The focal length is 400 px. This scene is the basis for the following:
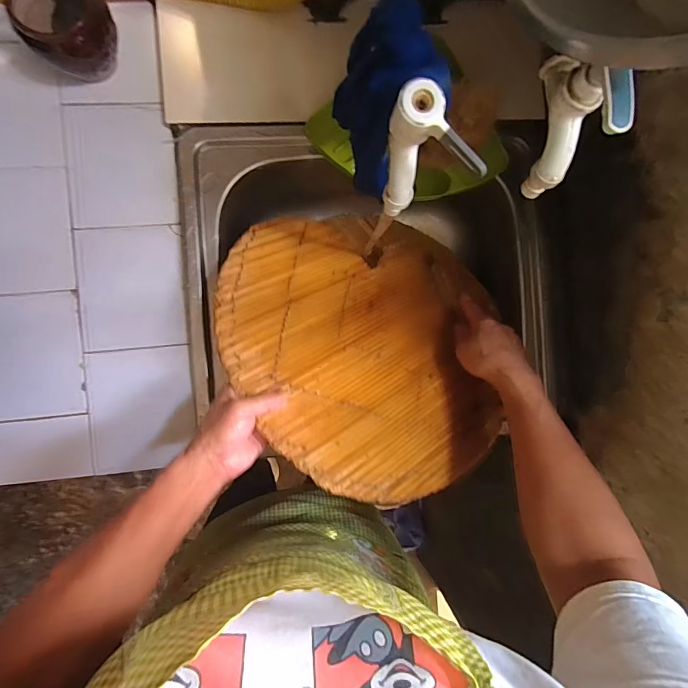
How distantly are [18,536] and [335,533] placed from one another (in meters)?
1.123

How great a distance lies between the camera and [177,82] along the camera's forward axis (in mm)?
495

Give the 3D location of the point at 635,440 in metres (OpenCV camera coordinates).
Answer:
(0.317, 0.104, 0.438)

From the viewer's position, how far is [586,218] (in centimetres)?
53.3

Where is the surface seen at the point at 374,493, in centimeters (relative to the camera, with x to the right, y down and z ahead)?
(3.2, 15.9, 42.7)

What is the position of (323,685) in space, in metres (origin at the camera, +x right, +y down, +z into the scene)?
(-0.010, 0.171, 0.202)

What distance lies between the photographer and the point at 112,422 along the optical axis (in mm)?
503

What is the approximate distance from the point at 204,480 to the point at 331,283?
0.865ft

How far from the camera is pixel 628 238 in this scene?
0.429 m

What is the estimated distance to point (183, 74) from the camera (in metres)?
0.495

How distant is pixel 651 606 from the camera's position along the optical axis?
251 mm

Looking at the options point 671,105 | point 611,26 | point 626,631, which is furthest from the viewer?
point 671,105

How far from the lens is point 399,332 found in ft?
1.685

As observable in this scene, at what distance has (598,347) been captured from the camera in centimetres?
48.8

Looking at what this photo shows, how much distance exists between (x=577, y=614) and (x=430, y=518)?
2.750ft

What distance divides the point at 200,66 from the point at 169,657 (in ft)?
1.926

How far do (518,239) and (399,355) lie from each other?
0.237 meters

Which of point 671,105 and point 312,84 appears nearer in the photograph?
point 671,105

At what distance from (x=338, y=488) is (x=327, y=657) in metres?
0.203

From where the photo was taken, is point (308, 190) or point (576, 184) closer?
point (576, 184)

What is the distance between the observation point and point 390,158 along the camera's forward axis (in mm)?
320

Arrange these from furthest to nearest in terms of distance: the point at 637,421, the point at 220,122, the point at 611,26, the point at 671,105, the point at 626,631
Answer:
the point at 220,122 → the point at 637,421 → the point at 671,105 → the point at 611,26 → the point at 626,631

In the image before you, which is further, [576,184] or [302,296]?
[576,184]
